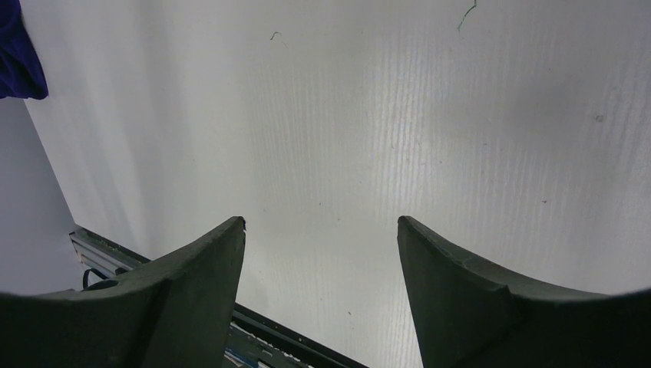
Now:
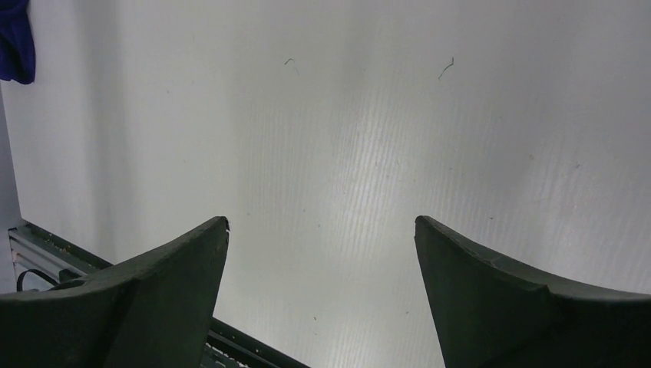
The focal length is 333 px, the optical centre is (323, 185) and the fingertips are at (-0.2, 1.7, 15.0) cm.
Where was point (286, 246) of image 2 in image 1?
[308, 242]
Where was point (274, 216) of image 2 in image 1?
[291, 211]
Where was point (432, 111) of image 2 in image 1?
[454, 73]
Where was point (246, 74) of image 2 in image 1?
[233, 58]
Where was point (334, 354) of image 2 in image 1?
[374, 348]
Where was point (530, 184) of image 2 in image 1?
[598, 155]
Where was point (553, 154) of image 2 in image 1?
[632, 111]
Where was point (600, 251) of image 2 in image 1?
out of view
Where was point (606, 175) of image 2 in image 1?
out of view
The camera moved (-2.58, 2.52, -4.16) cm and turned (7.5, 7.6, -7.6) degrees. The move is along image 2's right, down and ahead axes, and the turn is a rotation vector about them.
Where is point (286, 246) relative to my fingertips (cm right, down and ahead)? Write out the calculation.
In image 1: (308, 242)
Lens distortion: small
With the camera's turn undone = (308, 242) rotated by (-7.5, -7.6, 7.6) degrees = (251, 284)
Shift in y = 284 − 246 = 38 px
Pixels from centre = 284 − 185 = 99 px
Depth = (focal length × move down − pixels from centre × move ahead) ÷ shift = (333 × 2.52 − 99 × (-4.16)) ÷ 38 = (839.16 − (-411.84)) ÷ 38 = 1251 ÷ 38 = 32.9 cm
Right of the camera = (x − centre x) × depth ÷ focal length = (286 − 323) × 32.9 ÷ 333 = -3.7 cm
Down from the camera = (y − centre y) × depth ÷ focal length = (246 − 185) × 32.9 ÷ 333 = 6.0 cm
Offset = (right, down, depth) − fingertips = (-3.7, 6.0, 32.9) − (-0.2, 1.7, 15.0) = (-3.5, 4.3, 17.9) cm
Between the fingers? no
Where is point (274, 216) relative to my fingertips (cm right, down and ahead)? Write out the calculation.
In image 1: (291, 211)
Lens distortion: small
With the camera's turn undone = (291, 211) rotated by (-7.5, -7.6, 7.6) degrees = (238, 249)
Shift in x = 238 − 274 = -36 px
Pixels from centre = 238 − 323 = -85 px
Depth = (focal length × move right − pixels from centre × move ahead) ÷ shift = (333 × (-2.58) − (-85) × (-4.16)) ÷ (-36) = (-859.14 − 353.6) ÷ (-36) = -1212.74 ÷ (-36) = 33.7 cm
Right of the camera = (x − centre x) × depth ÷ focal length = (274 − 323) × 33.7 ÷ 333 = -5.0 cm
Down from the camera = (y − centre y) × depth ÷ focal length = (216 − 185) × 33.7 ÷ 333 = 3.1 cm
Offset = (right, down, depth) − fingertips = (-5.0, 3.1, 33.7) − (-0.2, 1.7, 15.0) = (-4.8, 1.4, 18.7) cm
Between the fingers? no
